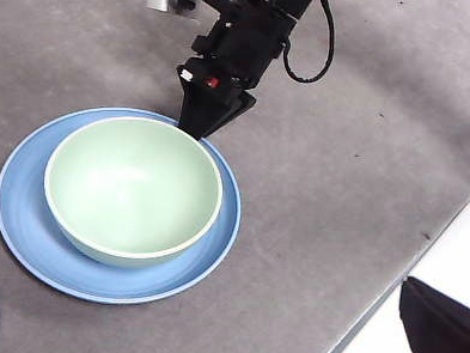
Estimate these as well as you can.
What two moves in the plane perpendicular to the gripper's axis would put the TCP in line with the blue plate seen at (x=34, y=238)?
0.133 m left, 0.134 m down
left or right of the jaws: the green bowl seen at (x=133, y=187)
left
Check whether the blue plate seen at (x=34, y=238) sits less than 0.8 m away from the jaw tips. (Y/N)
Y
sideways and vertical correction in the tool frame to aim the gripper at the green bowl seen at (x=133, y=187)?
0.061 m left, 0.115 m down
